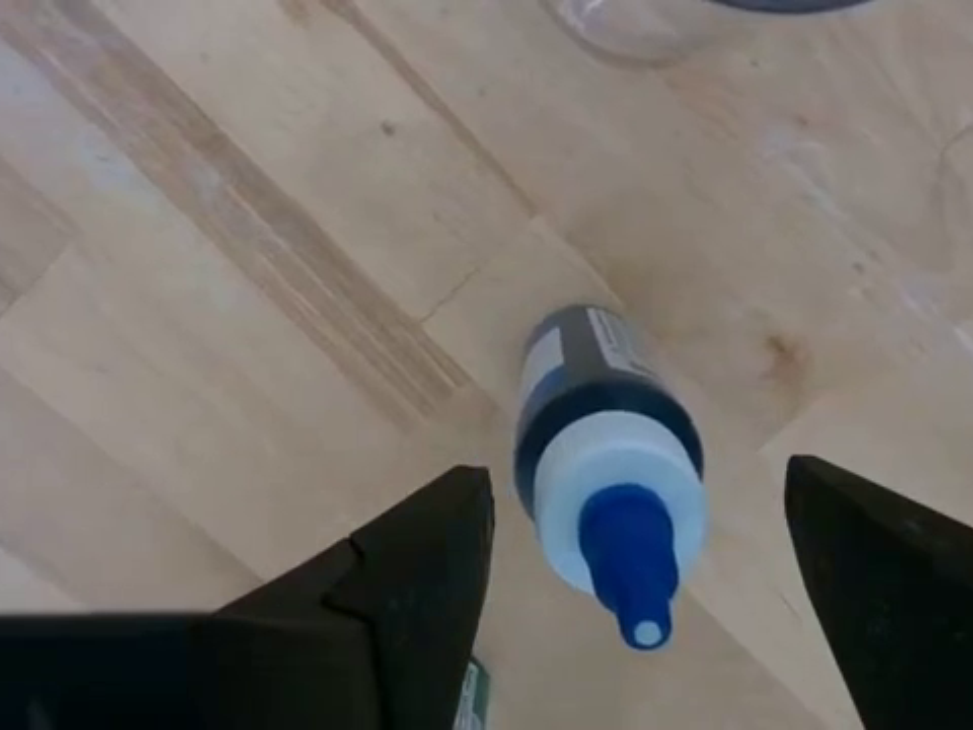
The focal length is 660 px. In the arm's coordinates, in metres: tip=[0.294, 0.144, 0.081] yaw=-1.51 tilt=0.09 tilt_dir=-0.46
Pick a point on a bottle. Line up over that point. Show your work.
Bottle: at (609, 443)
Spot straight below the gripper: (641, 481)
Error right in the image ≈ -0.006 m
Error up in the image ≈ 0.011 m
Image right, in the arm's axes = (cos(yaw), sin(yaw)) = (cos(-1.51), sin(-1.51)) = (0.061, -0.998)
Image up, in the arm's axes = (-sin(yaw), cos(yaw)) = (0.998, 0.061)
Move = error right × image right + error up × image up = -0.006 × (0.061, -0.998) + 0.011 × (0.998, 0.061) = (0.011, 0.007) m
Target = tip + move = (0.294, 0.144) + (0.011, 0.007) = (0.305, 0.151) m
Distance to move = √(0.011² + 0.007²) = 0.013 m
Lined up already (within 0.02 m)? 0.013 < 0.02, so yes
